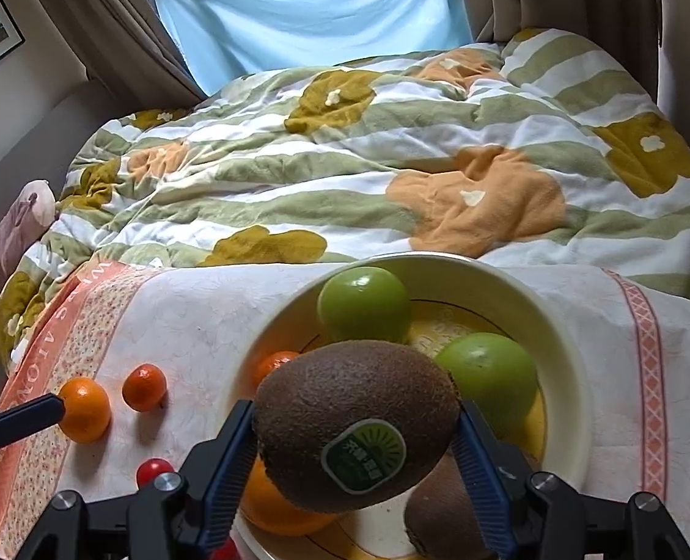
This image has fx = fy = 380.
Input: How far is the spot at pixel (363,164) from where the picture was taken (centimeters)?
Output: 67.5 centimeters.
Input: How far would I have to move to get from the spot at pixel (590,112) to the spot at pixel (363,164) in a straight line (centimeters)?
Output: Estimated: 49.9 centimeters.
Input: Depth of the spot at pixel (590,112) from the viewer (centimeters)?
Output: I'd estimate 60.4 centimeters.
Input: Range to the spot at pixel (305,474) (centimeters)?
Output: Estimated at 8.7 centimeters.
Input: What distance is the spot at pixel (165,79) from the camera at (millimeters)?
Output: It's roughly 1260 millimeters from the lens.
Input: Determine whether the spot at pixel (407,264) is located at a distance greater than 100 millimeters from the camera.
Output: Yes
